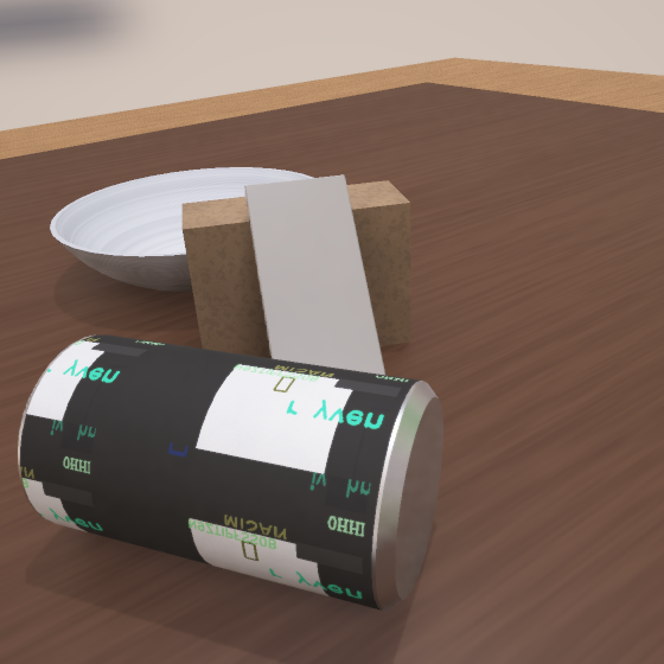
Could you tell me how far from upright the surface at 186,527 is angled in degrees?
Around 2 degrees.

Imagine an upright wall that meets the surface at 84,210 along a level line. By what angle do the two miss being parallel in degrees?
Around 30 degrees.

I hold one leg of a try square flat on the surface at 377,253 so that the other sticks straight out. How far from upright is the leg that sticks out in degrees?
Around 90 degrees.

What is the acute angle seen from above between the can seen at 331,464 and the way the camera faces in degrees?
Around 68 degrees.

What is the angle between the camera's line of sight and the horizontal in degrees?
Around 28 degrees.

